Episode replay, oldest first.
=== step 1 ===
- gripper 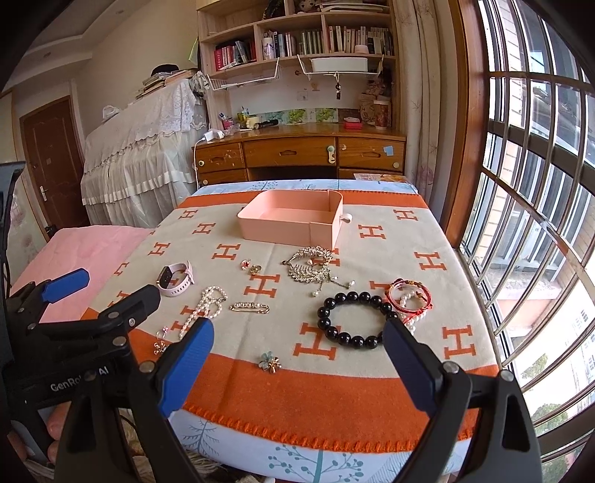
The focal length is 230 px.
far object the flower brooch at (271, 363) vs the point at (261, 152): The point at (261, 152).
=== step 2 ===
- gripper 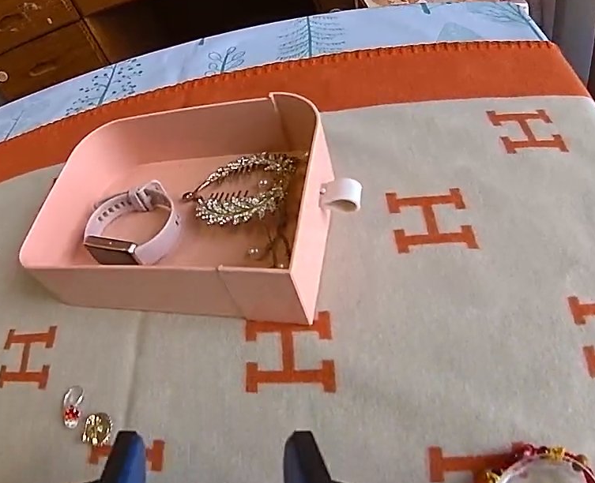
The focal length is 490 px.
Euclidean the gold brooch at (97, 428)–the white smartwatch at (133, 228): 14 centimetres.
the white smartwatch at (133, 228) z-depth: 31 centimetres.
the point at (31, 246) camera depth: 27 centimetres.
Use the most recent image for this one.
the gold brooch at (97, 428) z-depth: 23 centimetres.
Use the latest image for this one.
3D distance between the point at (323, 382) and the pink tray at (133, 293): 12 centimetres.
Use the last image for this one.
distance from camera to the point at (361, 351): 23 centimetres.
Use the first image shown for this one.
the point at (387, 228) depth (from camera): 41 centimetres.
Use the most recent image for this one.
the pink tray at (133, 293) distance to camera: 26 centimetres.
